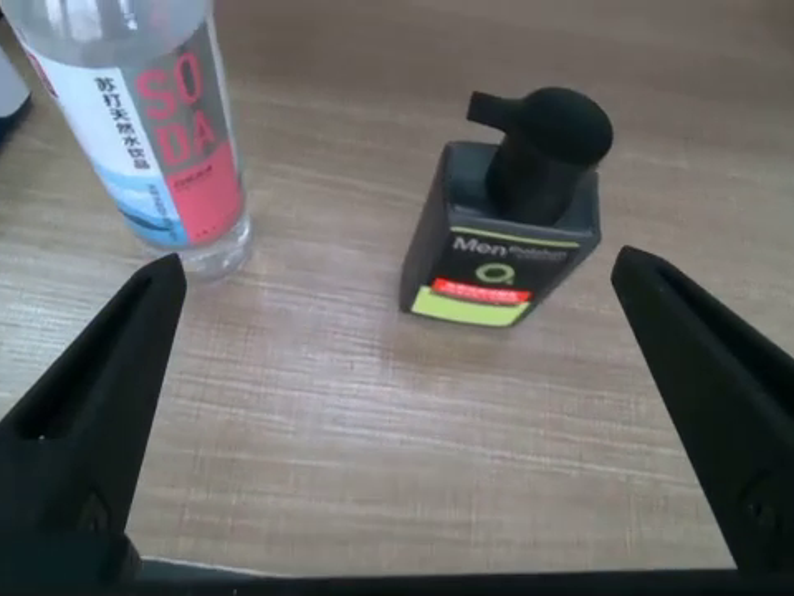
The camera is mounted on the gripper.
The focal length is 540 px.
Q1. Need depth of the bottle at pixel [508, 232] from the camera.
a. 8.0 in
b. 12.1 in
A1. a

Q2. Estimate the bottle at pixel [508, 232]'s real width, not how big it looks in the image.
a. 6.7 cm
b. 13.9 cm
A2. a

